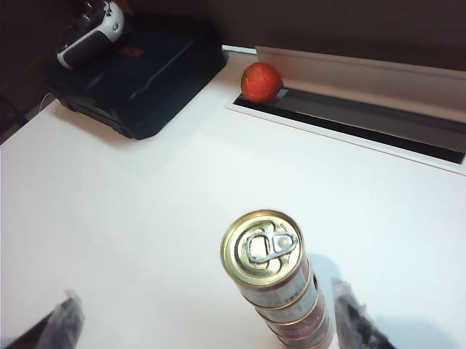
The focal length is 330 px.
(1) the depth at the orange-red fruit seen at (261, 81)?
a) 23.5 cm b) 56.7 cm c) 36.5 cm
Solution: b
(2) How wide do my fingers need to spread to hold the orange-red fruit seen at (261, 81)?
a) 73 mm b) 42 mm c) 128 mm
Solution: a
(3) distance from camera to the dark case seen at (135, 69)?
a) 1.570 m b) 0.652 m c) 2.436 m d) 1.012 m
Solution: b
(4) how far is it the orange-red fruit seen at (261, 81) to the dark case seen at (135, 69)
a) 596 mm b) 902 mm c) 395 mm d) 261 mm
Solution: d
